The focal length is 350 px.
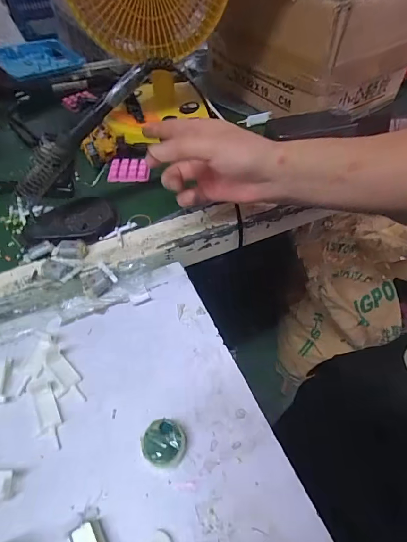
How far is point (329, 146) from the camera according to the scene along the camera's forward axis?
33.4cm

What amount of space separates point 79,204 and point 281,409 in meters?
0.80

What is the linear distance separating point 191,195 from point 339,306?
0.54 metres

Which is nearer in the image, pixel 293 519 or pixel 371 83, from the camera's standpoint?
pixel 293 519

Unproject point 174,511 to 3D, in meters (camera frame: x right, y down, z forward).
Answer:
(-0.021, 0.177, 0.255)

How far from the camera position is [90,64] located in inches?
29.55

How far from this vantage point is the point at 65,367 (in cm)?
32.2

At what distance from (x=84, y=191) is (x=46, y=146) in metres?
0.13

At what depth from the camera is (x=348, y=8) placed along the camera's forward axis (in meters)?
0.43

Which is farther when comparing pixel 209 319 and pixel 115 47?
pixel 115 47

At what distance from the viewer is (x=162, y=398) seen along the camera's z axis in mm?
305

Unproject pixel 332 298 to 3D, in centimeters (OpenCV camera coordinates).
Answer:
(27.6, 5.9, 74.4)

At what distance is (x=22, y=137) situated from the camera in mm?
577

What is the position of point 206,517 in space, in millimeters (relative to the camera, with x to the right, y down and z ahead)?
(2, 180, 253)

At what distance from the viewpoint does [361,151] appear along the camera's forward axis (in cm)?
33.8

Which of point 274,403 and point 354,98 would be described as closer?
point 354,98

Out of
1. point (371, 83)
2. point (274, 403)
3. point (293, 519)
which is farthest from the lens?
point (274, 403)

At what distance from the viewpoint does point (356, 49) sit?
1.553 ft

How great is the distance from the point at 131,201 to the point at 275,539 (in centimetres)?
39.4

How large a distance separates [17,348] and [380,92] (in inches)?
26.48

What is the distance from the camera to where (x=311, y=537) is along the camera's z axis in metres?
0.24

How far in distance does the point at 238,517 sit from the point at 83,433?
0.451ft

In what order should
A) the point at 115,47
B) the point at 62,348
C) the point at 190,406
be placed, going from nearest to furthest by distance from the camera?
the point at 190,406 → the point at 62,348 → the point at 115,47
